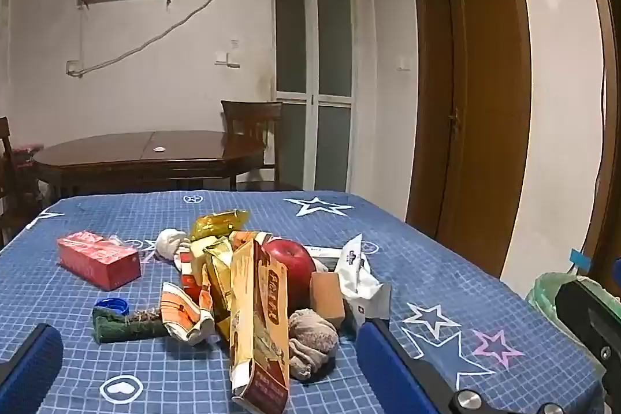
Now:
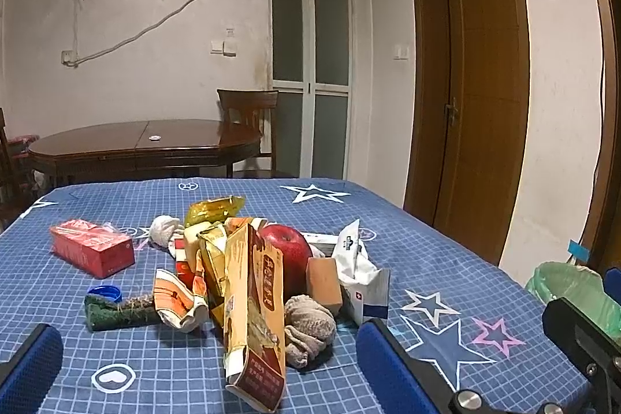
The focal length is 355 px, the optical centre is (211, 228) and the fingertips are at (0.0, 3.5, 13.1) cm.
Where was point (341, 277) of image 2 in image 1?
[344, 291]
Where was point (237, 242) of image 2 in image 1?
[242, 258]
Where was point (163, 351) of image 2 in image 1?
[170, 364]
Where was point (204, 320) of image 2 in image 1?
[210, 333]
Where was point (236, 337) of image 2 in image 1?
[242, 350]
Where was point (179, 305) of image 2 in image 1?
[186, 318]
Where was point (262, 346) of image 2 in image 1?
[267, 359]
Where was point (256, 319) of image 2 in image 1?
[261, 333]
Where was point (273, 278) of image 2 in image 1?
[277, 292]
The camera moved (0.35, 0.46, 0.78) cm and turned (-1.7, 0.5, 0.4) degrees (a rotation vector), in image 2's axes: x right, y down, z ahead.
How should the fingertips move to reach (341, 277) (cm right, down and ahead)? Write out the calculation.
Match in image 1: (344, 291)
Lens distortion: small
With the camera's turn undone = (344, 291) rotated by (1.7, -0.5, -0.4) degrees = (340, 279)
Disparity in y = 279 − 277 = 2 px, too small to triangulate
Estimated depth ≈ 33.0 cm
Right of the camera ≈ 12.8 cm
Down from the camera ≈ 4.8 cm
From the fingertips = (right, down, depth) − fingertips = (12.8, 4.8, 33.0) − (0.0, 3.5, 13.1) = (12.8, 1.3, 19.9) cm
Is that point where the fingertips would close? no
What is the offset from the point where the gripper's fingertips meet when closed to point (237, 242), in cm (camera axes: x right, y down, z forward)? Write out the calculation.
Match in image 1: (242, 258)
Lens distortion: small
With the camera's turn undone = (242, 258) rotated by (1.7, -0.5, -0.4) degrees = (239, 247)
Disparity in y = 247 − 242 = 5 px, too small to triangulate
Estimated depth ≈ 30.5 cm
Right of the camera = (x − centre x) × depth / focal length = (237 − 211) × 30.5 / 355 = 2.2 cm
Down from the camera = (y − centre y) × depth / focal length = (242 − 228) × 30.5 / 355 = 1.2 cm
From the fingertips = (right, down, depth) − fingertips = (2.2, 1.2, 30.5) − (0.0, 3.5, 13.1) = (2.2, -2.3, 17.4) cm
Is that point where the fingertips would close? no
